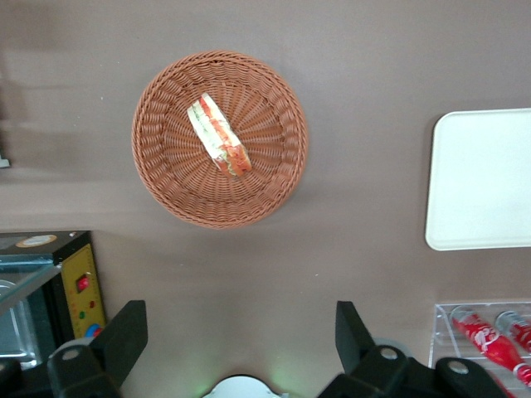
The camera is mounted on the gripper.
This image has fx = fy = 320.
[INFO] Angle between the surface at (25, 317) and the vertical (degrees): 88
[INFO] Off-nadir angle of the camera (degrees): 13
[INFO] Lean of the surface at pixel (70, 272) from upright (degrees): 2
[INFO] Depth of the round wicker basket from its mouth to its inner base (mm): 53
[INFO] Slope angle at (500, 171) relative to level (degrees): 0
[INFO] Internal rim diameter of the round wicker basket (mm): 276
